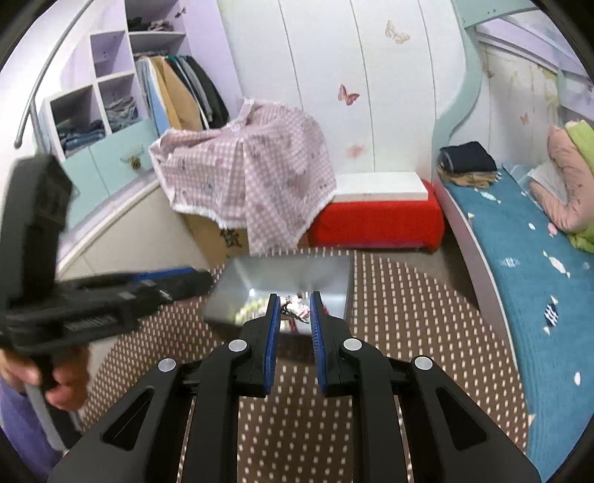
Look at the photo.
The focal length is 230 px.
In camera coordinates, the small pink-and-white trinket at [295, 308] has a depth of 0.23m.
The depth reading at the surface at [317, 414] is 0.17m.
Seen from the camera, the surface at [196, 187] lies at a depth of 0.82m.
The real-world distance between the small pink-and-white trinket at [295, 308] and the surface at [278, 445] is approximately 0.14m.
